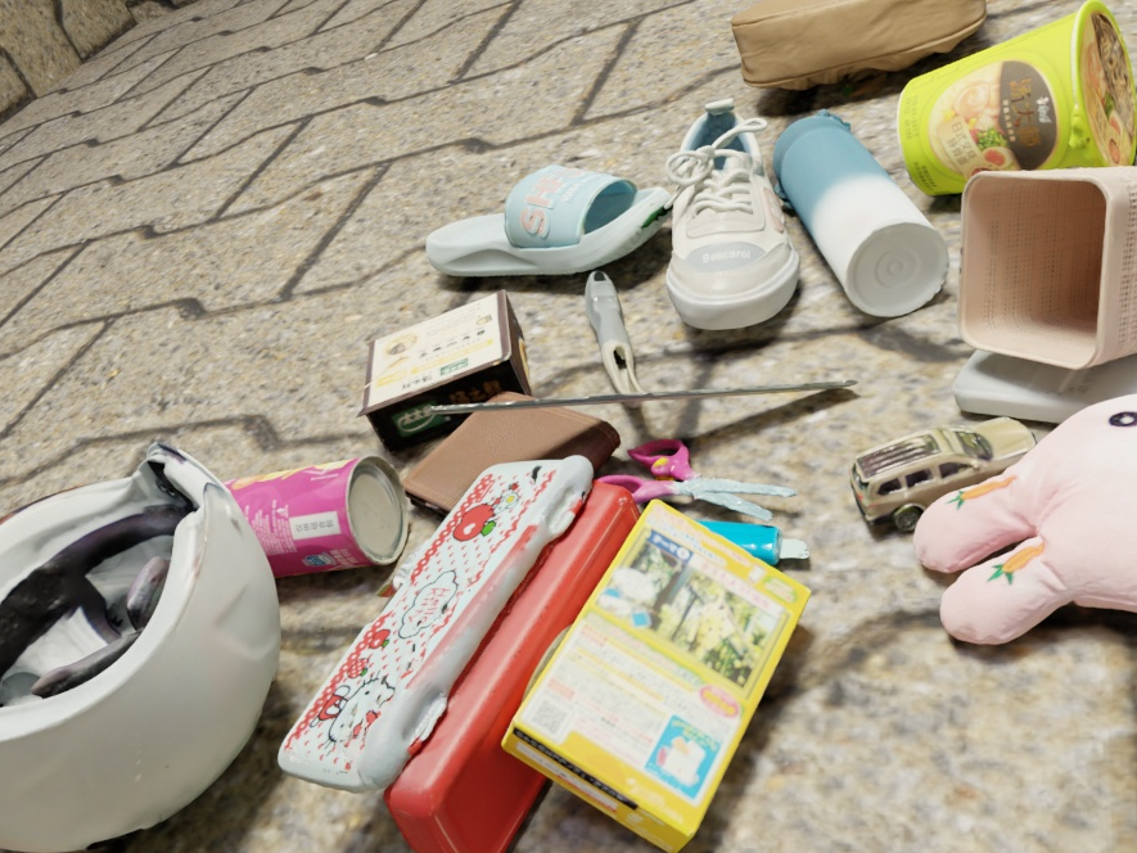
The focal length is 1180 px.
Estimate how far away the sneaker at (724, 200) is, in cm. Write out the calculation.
Edge pixels: (708, 104), (761, 322)
Physical span across the view ≈ 15.7 cm
Apparent span = sqrt((761 - 708)^2 + (322 - 104)^2) = 224 px
Distance from the camera = focal length * physical span / apparent span = 1180 * 15.7 / 224 = 82.7 cm
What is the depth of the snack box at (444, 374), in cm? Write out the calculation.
Edge pixels: (357, 413), (524, 348)
Physical span across the view ≈ 12.9 cm
Apparent span = sqrt((524 - 357)^2 + (413 - 348)^2) = 179 px
Distance from the camera = focal length * physical span / apparent span = 1180 * 12.9 / 179 = 85.0 cm
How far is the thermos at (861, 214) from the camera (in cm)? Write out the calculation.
Edge pixels: (799, 119), (920, 307)
Physical span across the view ≈ 15.2 cm
Apparent span = sqrt((920 - 799)^2 + (307 - 119)^2) = 224 px
Distance from the camera = focal length * physical span / apparent span = 1180 * 15.2 / 224 = 80.1 cm
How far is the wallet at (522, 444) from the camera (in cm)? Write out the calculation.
Edge pixels: (404, 487), (614, 427)
Physical span across the view ≈ 13.7 cm
Apparent span = sqrt((614 - 404)^2 + (487 - 427)^2) = 218 px
Distance from the camera = focal length * physical span / apparent span = 1180 * 13.7 / 218 = 74.2 cm
